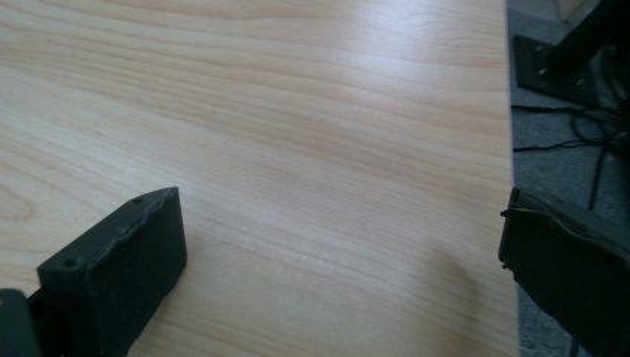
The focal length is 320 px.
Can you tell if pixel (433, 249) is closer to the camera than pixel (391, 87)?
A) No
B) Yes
B) Yes
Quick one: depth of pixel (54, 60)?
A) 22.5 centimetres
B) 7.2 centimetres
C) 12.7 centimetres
C) 12.7 centimetres
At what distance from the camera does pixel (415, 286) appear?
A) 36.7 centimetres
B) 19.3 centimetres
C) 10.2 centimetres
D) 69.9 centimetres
C) 10.2 centimetres
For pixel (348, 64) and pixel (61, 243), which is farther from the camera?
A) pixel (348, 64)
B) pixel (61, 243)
A) pixel (348, 64)
